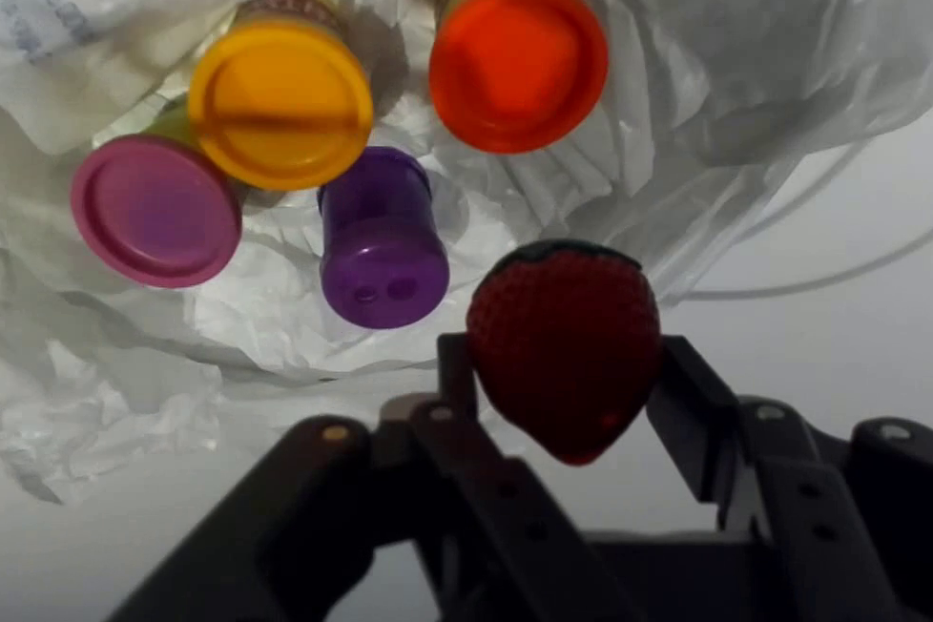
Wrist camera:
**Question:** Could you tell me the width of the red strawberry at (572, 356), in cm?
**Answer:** I'd estimate 4.5 cm.

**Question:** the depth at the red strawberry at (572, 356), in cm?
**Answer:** Depth: 15.3 cm.

